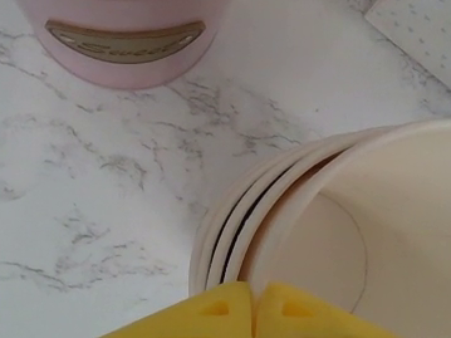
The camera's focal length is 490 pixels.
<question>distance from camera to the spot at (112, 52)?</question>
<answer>0.189 m.</answer>
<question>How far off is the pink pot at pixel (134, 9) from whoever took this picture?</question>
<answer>0.150 m.</answer>
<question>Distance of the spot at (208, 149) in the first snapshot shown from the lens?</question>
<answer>0.278 m.</answer>
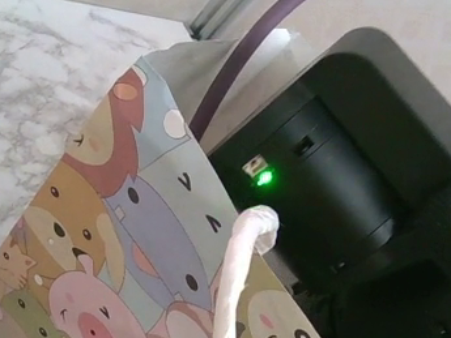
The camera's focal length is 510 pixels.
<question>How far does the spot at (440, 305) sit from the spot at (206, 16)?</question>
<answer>0.708 m.</answer>
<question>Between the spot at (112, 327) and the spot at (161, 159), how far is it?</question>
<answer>0.086 m.</answer>
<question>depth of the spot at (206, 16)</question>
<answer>0.797 m.</answer>
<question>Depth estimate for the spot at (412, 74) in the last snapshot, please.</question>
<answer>0.154 m.</answer>
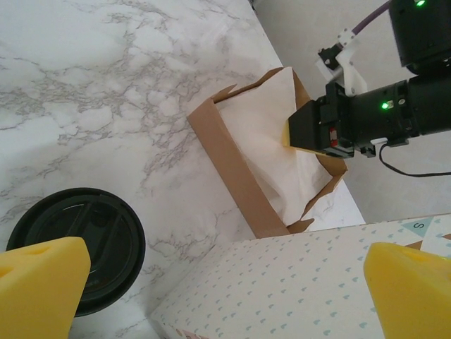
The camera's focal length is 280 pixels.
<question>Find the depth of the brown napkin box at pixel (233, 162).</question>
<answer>0.346 m.</answer>
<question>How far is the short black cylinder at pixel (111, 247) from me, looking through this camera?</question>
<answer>0.195 m.</answer>
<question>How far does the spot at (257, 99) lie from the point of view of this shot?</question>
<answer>0.425 m.</answer>
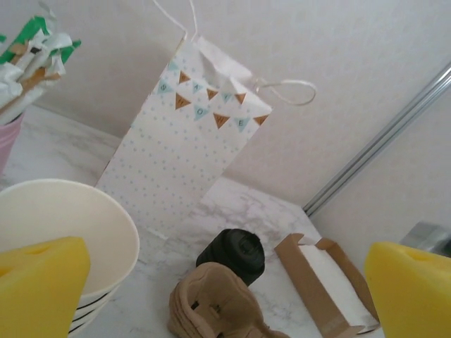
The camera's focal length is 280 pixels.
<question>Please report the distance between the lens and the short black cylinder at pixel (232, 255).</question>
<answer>0.396 m.</answer>
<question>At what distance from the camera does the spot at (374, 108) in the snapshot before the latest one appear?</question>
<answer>0.269 m.</answer>
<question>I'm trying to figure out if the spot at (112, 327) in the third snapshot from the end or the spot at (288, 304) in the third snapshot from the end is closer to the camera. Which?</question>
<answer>The spot at (288, 304) in the third snapshot from the end.</answer>
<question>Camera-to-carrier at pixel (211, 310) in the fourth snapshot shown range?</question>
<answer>0.352 m.</answer>
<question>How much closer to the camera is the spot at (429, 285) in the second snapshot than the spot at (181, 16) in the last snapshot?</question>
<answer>0.342 m.</answer>
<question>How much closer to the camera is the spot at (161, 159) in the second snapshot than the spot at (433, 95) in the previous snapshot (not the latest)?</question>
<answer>0.073 m.</answer>
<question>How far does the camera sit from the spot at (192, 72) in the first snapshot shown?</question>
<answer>0.278 m.</answer>
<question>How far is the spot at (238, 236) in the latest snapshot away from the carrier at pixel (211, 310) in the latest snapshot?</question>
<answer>0.115 m.</answer>
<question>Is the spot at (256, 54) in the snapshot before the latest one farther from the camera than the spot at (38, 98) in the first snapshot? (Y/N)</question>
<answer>Y.</answer>
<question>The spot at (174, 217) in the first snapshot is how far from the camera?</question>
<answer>0.273 m.</answer>
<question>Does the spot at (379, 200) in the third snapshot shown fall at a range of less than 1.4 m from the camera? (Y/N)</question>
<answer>Y.</answer>
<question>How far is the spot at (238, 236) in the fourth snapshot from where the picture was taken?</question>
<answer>0.431 m.</answer>
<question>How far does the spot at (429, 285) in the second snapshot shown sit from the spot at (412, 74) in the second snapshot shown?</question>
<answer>0.063 m.</answer>
